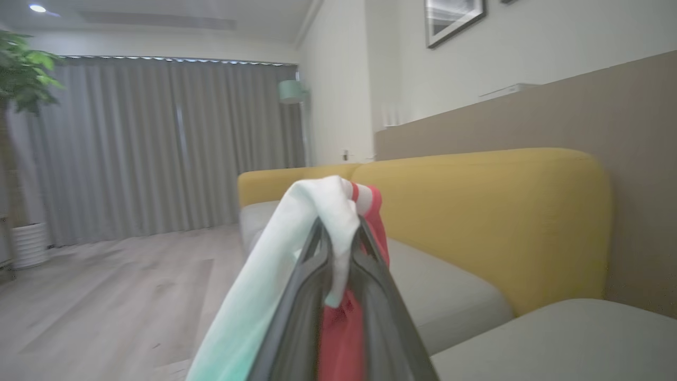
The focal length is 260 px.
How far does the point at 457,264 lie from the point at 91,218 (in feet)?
12.313

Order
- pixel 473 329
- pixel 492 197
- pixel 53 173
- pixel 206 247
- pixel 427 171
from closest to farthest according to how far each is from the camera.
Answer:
pixel 473 329 < pixel 492 197 < pixel 427 171 < pixel 206 247 < pixel 53 173

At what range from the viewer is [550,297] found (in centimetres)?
60.8

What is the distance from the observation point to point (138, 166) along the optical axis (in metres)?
2.952

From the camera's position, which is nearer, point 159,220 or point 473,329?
point 473,329

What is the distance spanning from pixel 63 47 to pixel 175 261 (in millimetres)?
2681

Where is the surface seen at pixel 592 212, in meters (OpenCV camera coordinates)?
(0.636, 0.025, 0.627)

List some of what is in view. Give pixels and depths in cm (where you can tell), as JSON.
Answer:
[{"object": "potted plant", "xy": [23, 68]}, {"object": "yellow backrest", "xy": [476, 211], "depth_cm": 74.4}, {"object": "garment", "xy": [318, 211]}]

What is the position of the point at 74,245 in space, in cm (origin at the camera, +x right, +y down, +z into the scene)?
(-296.1, 48.0, 276.3)

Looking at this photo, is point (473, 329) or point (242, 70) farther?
point (242, 70)

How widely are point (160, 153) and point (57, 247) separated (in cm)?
148.9

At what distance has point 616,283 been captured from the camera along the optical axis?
26.56 inches

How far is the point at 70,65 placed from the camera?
2609 millimetres

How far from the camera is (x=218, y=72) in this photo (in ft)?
10.413

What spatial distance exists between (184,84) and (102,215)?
1.778 metres

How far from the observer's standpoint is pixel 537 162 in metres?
0.624

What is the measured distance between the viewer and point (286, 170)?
108.93 inches

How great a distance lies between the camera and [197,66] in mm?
3076
